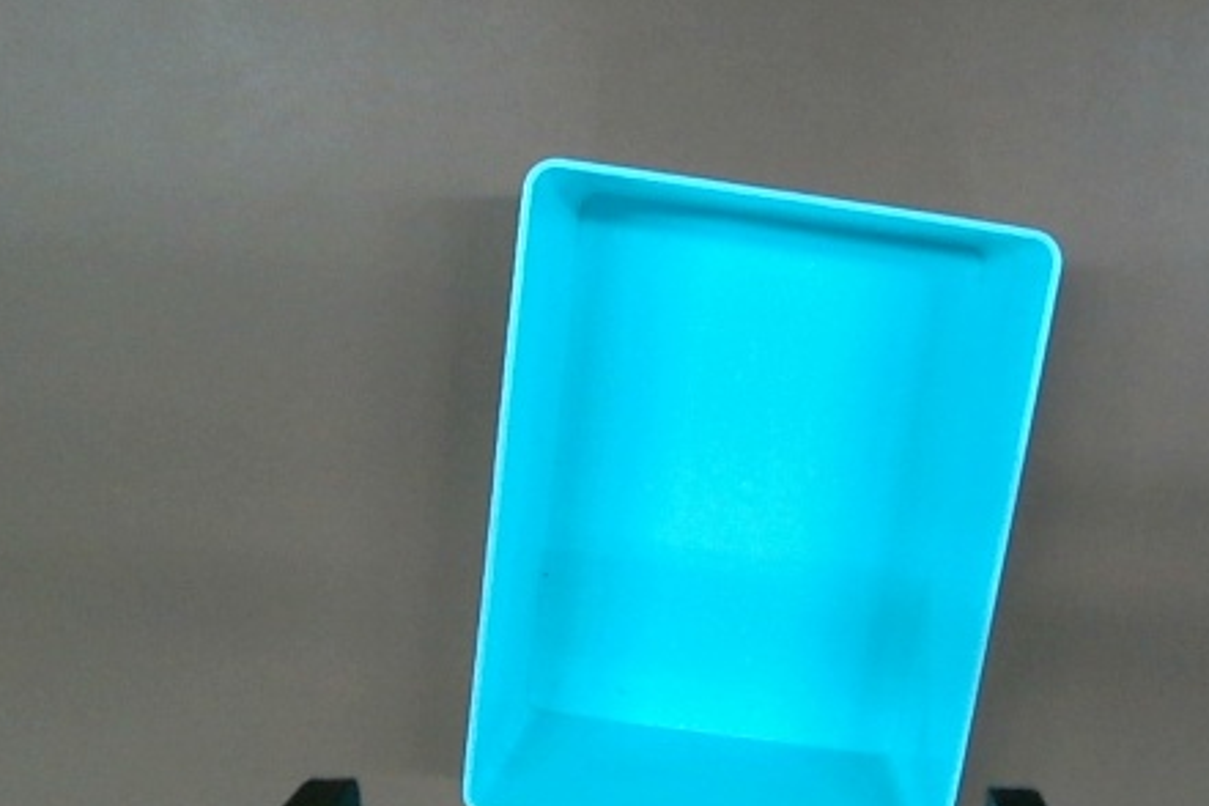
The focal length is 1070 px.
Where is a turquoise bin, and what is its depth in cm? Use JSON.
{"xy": [752, 505], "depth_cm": 58.3}
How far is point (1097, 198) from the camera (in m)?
0.56
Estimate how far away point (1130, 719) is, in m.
0.61
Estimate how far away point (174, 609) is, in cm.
59.6
